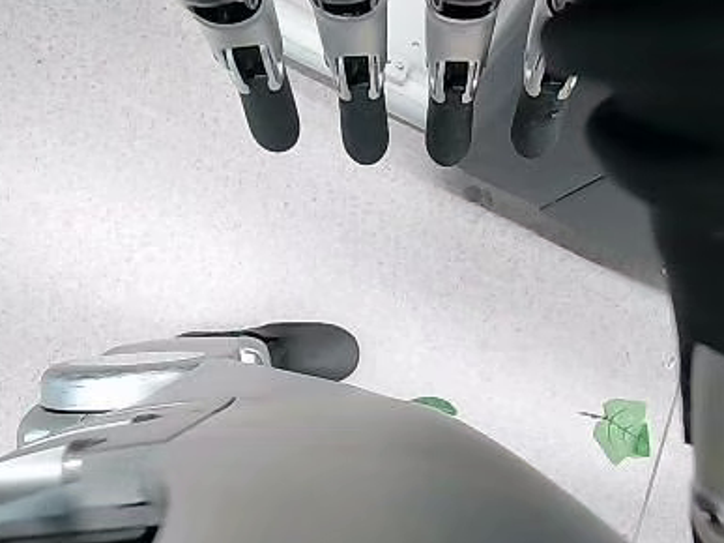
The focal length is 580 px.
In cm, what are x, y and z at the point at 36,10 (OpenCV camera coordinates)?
(-30.8, -24.6, 64.2)

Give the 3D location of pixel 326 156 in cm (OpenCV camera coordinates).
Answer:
(-3.6, -12.1, 65.4)

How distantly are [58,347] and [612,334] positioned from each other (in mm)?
585

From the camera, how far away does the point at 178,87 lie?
0.644 metres

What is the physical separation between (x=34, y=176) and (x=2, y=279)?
103 mm

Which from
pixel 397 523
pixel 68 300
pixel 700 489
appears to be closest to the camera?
pixel 700 489

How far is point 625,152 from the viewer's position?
2.48 inches

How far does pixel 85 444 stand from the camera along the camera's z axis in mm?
165

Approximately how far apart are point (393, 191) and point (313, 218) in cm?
9.2

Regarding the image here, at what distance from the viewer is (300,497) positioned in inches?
5.29

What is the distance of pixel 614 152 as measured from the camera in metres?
0.065

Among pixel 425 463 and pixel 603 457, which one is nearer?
pixel 425 463

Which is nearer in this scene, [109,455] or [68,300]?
[109,455]

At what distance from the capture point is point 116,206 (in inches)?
24.56

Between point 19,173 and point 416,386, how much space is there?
437mm

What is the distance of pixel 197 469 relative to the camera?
14.8cm

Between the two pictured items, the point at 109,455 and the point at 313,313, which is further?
the point at 313,313

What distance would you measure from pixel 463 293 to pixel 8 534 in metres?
0.558

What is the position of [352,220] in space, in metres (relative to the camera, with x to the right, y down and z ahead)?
(-0.009, -0.054, 0.648)

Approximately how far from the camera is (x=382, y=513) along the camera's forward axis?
128mm

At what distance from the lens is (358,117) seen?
7.13 inches

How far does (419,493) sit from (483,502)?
16 millimetres

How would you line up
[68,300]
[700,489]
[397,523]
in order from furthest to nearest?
[68,300] > [397,523] > [700,489]
